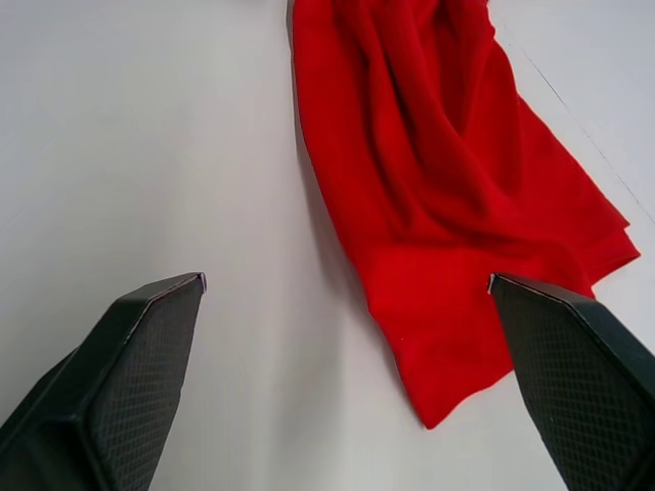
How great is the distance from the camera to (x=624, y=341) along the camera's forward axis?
63 millimetres

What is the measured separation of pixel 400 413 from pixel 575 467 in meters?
0.09

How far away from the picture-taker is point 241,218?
0.17m

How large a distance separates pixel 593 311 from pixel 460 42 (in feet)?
0.73

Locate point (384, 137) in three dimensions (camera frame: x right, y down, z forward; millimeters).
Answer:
(27, -52, 196)

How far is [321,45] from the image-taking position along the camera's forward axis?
21.8 cm

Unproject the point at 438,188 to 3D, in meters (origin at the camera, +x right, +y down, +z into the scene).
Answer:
(0.053, -0.026, 0.195)

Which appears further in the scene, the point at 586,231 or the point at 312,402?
the point at 586,231

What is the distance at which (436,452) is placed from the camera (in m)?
0.15

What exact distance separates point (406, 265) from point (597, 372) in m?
0.11

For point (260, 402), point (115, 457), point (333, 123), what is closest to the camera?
point (115, 457)

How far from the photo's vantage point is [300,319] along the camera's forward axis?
15.6cm

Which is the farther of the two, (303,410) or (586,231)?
(586,231)

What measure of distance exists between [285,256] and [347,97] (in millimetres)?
96

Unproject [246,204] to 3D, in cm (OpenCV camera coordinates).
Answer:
(-3.5, -1.6, 17.1)

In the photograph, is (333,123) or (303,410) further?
(333,123)

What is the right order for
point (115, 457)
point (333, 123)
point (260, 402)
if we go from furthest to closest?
point (333, 123) → point (260, 402) → point (115, 457)

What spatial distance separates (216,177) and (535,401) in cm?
14.2

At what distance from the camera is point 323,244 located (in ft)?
0.56

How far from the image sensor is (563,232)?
8.68 inches

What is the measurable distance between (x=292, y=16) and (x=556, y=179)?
0.586 feet

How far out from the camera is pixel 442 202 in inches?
7.58

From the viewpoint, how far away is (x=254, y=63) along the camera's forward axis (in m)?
0.21
